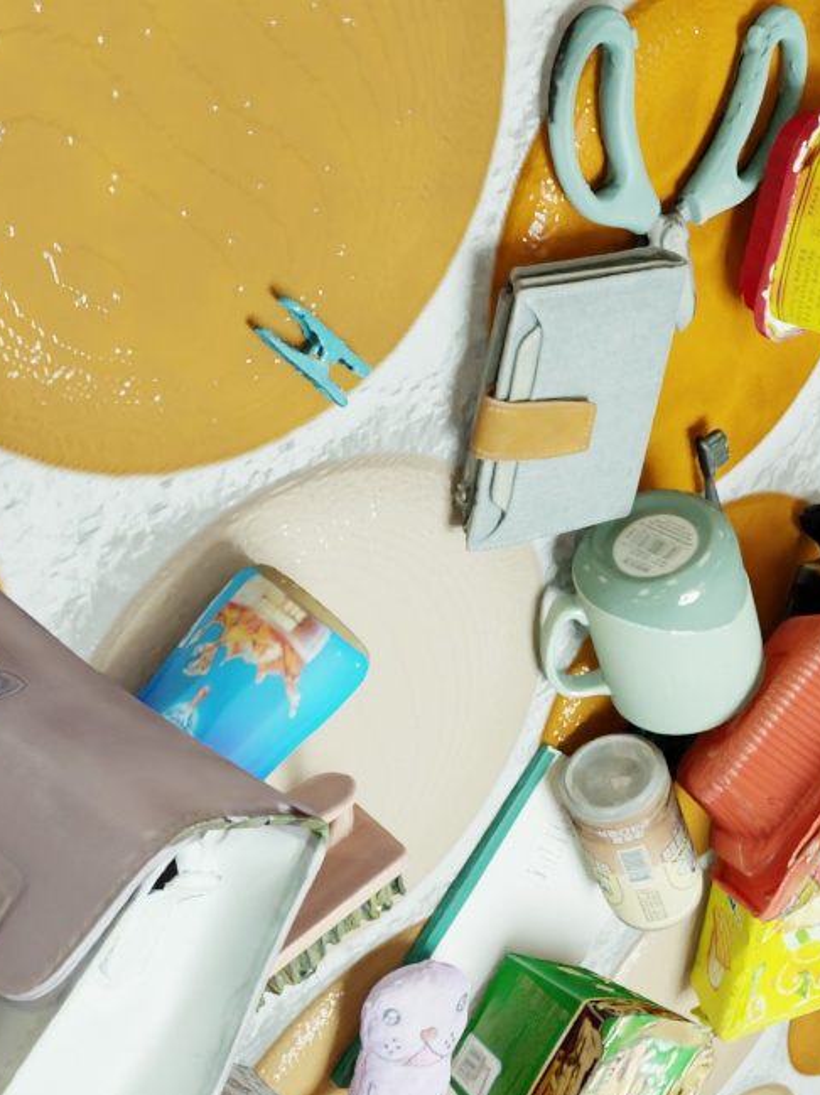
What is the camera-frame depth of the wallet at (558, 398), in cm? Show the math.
Edges: (606, 253), (534, 541)
True size across the view ~ 13.1 cm
Size in pixels = sqrt((606 - 534)**2 + (541 - 253)**2) = 297 px
Focal length ~ 1550 px
Depth = focal length * true size / size in pixels = 1550 * 13.1 / 297 = 68.4 cm
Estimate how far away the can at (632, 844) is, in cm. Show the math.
Edges: (594, 739), (671, 927)
True size across the view ~ 11.1 cm
Size in pixels = sqrt((671 - 594)**2 + (927 - 739)**2) = 203 px
Depth = focal length * true size / size in pixels = 1550 * 11.1 / 203 = 84.8 cm
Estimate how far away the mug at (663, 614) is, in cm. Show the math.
Edges: (655, 490), (655, 735)
True size across the view ~ 12.3 cm
Size in pixels = 735 - 490 = 245 px
Depth = focal length * true size / size in pixels = 1550 * 12.3 / 245 = 77.8 cm
